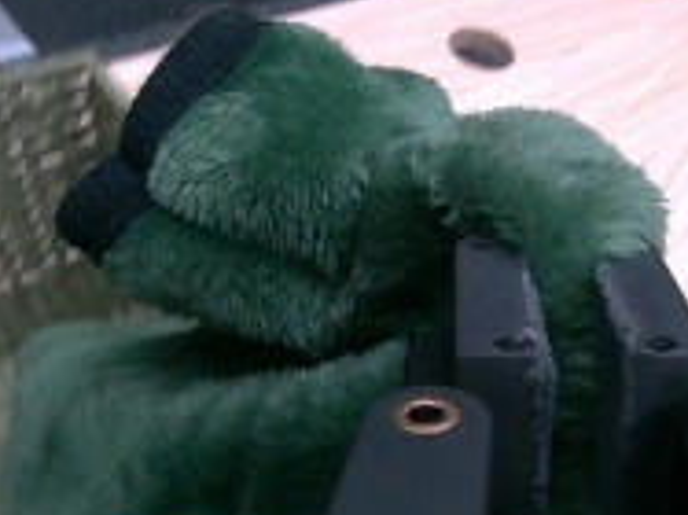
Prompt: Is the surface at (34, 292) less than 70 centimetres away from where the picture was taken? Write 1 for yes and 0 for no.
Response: 1

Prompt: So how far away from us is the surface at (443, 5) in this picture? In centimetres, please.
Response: Maybe 59.7 centimetres.

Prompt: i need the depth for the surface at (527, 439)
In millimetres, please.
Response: I'd estimate 80 millimetres.

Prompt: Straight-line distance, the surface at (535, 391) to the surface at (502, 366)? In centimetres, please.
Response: Best guess: 0.5 centimetres.

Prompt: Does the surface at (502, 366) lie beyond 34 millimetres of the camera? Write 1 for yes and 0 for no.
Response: 1

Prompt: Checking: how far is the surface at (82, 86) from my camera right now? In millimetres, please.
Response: Maybe 325 millimetres.

